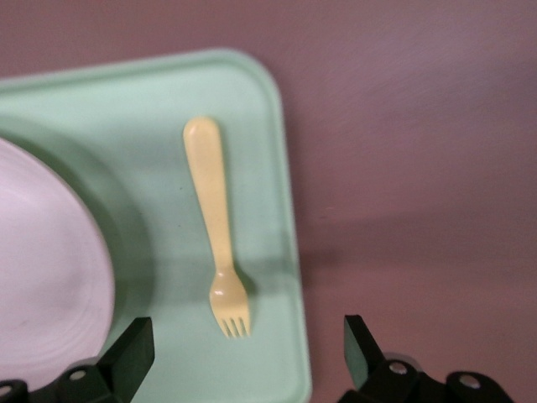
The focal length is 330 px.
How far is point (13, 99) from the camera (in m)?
0.205
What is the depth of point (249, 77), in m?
0.197
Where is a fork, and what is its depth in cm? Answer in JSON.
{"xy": [216, 227], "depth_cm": 21.8}
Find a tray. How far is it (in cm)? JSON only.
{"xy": [268, 126], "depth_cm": 20.4}
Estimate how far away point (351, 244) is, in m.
0.230
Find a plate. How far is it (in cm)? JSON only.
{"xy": [42, 269], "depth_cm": 23.1}
